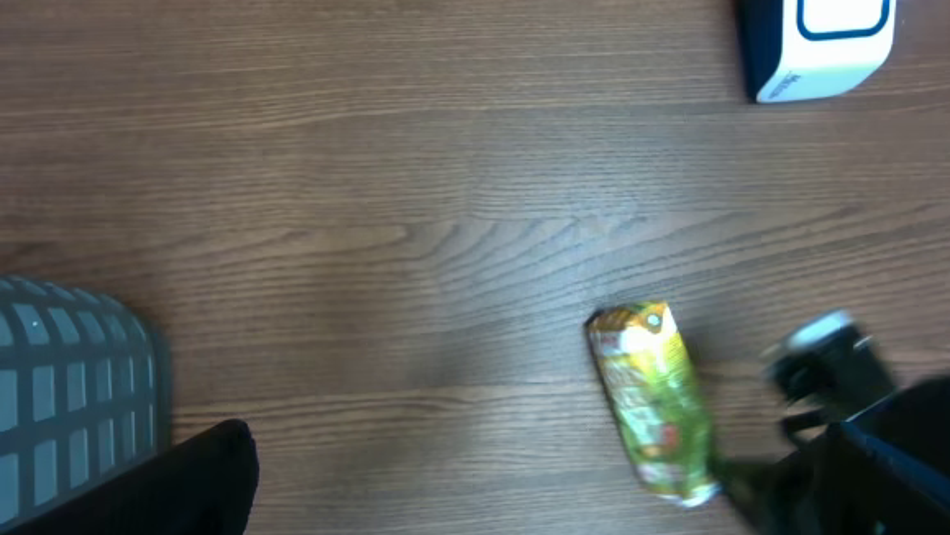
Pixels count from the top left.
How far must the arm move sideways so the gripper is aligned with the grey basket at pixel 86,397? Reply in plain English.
Taken left-right from the claw, the grey basket at pixel 86,397 is located 9.2 inches to the left.
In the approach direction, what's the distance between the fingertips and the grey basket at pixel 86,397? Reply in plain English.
Depth-wise, along the approach, the grey basket at pixel 86,397 lies in front of the fingers by 5.9 inches.
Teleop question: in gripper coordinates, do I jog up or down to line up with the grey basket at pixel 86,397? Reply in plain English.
To aim directly at the grey basket at pixel 86,397, the end effector must shift, in its own frame, down.
